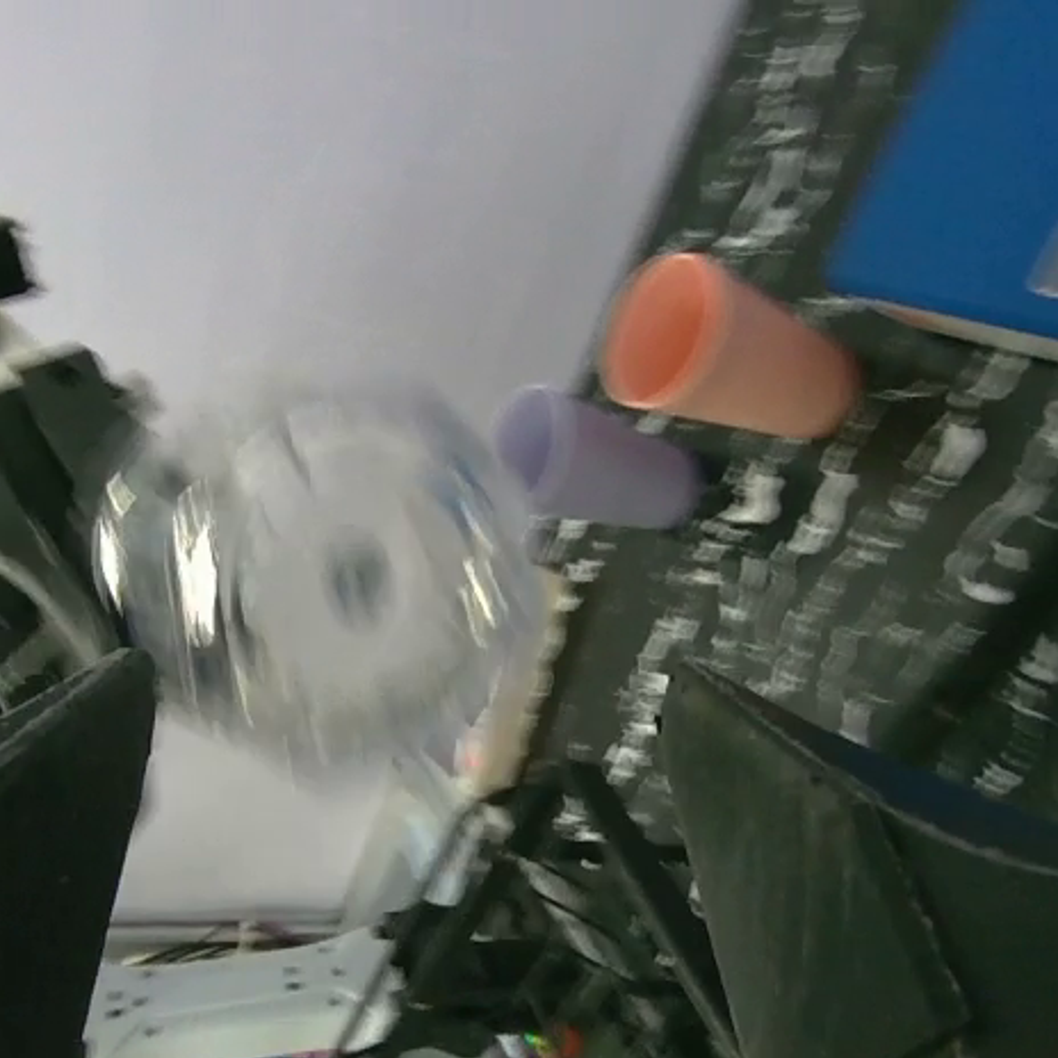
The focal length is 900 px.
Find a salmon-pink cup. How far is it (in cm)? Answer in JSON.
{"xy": [733, 343], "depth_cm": 46.3}
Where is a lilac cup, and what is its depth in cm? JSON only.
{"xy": [596, 457], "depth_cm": 56.8}
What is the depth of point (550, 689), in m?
0.729
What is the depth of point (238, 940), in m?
0.899
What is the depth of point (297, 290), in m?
0.681
